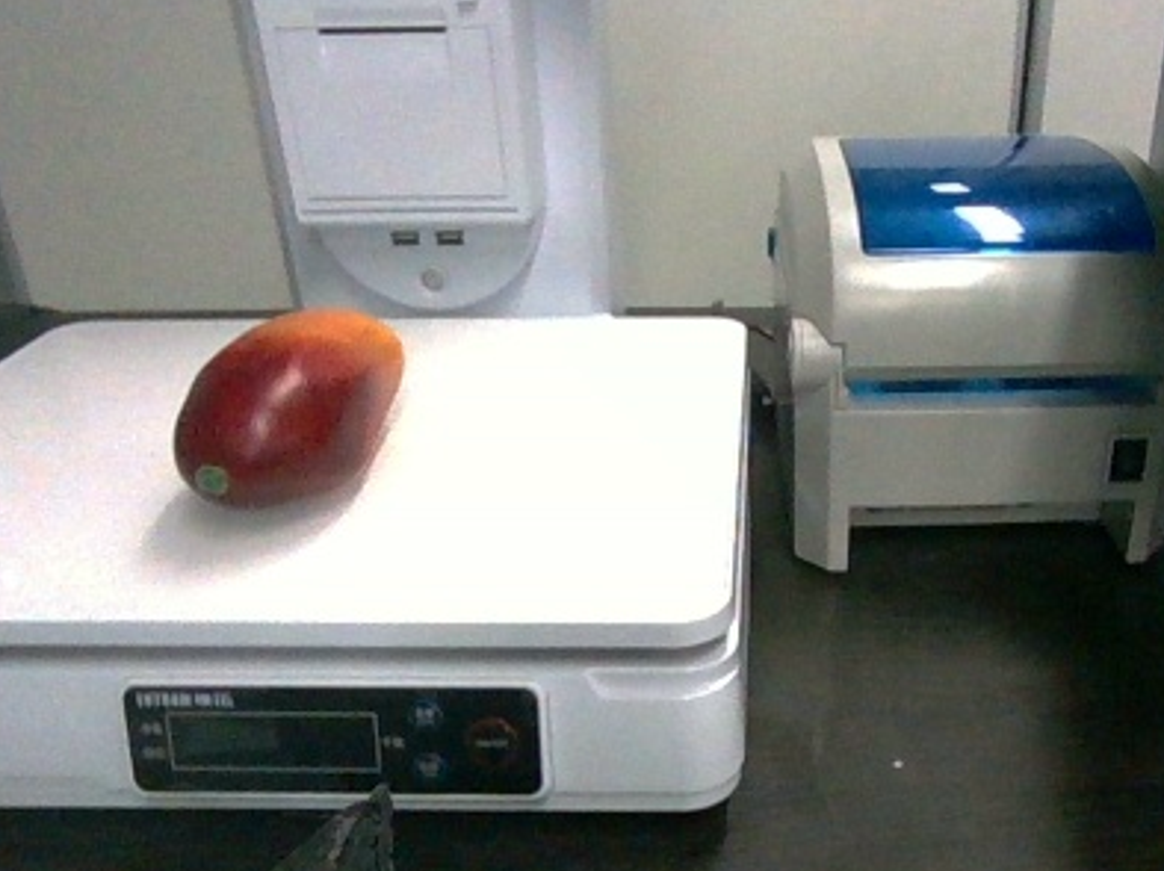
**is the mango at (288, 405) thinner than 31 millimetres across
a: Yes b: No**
b

